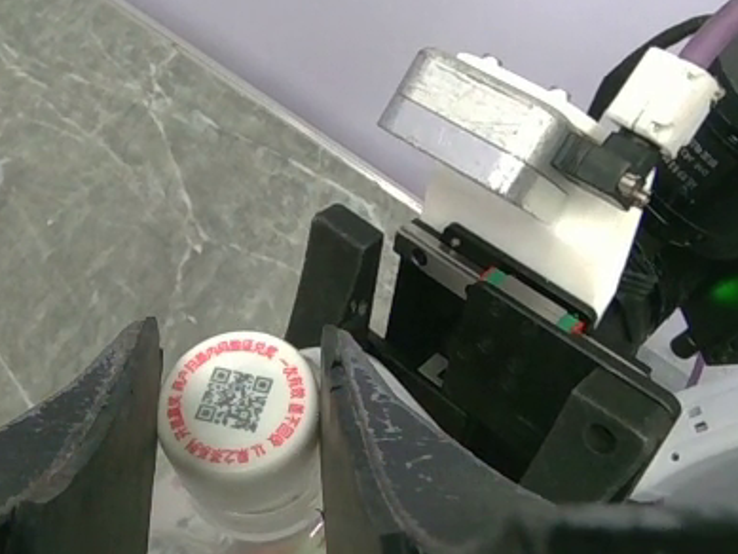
(1) In the actual world, the spot at (x=355, y=224) is how far from the whitish cap at (x=239, y=414)?
Solution: 0.119 meters
(2) What is the true 3D distance from the spot at (x=515, y=241) to the spot at (x=363, y=63)?
Solution: I get 0.655 meters.
(3) How much distance separates the camera from the whitish cap at (x=239, y=414)?
Solution: That's 0.133 meters.
(4) Does the spot at (x=236, y=329) or the spot at (x=581, y=222) sit farther from the camera?
Solution: The spot at (x=236, y=329) is the farther one.
(5) What depth does the camera see the spot at (x=515, y=241) at?
Solution: It's roughly 0.231 meters from the lens.
